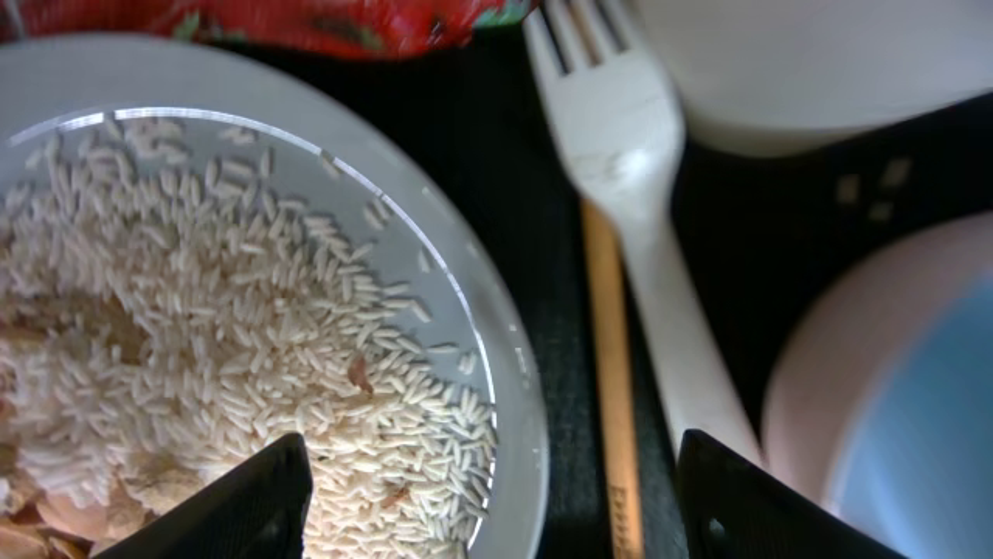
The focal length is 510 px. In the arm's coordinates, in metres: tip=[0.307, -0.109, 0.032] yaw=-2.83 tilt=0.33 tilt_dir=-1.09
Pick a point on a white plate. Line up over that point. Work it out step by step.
White plate: pixel (78, 78)
Spot straight below the gripper: (501, 394)
Error right in the image: about -0.097 m
Error up in the image: about 0.075 m
Image right, in the arm's axes = (cos(yaw), sin(yaw)) = (cos(-2.83), sin(-2.83)) = (-0.952, -0.307)
Image up, in the arm's axes = (-sin(yaw), cos(yaw)) = (0.307, -0.952)
Move = error right * image right + error up * image up = -0.097 * (-0.952, -0.307) + 0.075 * (0.307, -0.952) = (0.115, -0.042) m
Goal = tip + move = (0.307, -0.109) + (0.115, -0.042) = (0.422, -0.151) m
Length of the move = sqrt(0.115^2 + (-0.042)^2) = 0.122 m
Lined up already (within 0.02 m)? 0.122 >= 0.02, so no
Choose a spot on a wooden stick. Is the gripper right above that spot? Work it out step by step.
Wooden stick: pixel (605, 272)
Spot straight below the gripper: (501, 394)
Error right in the image: about 0.025 m
Error up in the image: about 0.032 m
Image right, in the arm's axes = (cos(yaw), sin(yaw)) = (cos(-2.83), sin(-2.83)) = (-0.952, -0.307)
Image up, in the arm's axes = (-sin(yaw), cos(yaw)) = (0.307, -0.952)
Move = error right * image right + error up * image up = 0.025 * (-0.952, -0.307) + 0.032 * (0.307, -0.952) = (-0.014, -0.038) m
Goal = tip + move = (0.307, -0.109) + (-0.014, -0.038) = (0.293, -0.147) m
Length of the move = sqrt((-0.014)^2 + (-0.038)^2) = 0.040 m
Lined up (within 0.02 m)? 0.040 >= 0.02, so no
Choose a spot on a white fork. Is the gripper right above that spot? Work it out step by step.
White fork: pixel (608, 95)
Spot straight below the gripper: (501, 394)
Error right in the image: about 0.022 m
Error up in the image: about 0.072 m
Image right, in the arm's axes = (cos(yaw), sin(yaw)) = (cos(-2.83), sin(-2.83)) = (-0.952, -0.307)
Image up, in the arm's axes = (-sin(yaw), cos(yaw)) = (0.307, -0.952)
Move = error right * image right + error up * image up = 0.022 * (-0.952, -0.307) + 0.072 * (0.307, -0.952) = (0.001, -0.075) m
Goal = tip + move = (0.307, -0.109) + (0.001, -0.075) = (0.308, -0.184) m
Length of the move = sqrt(0.001^2 + (-0.075)^2) = 0.075 m
Lined up (within 0.02 m)? 0.075 >= 0.02, so no
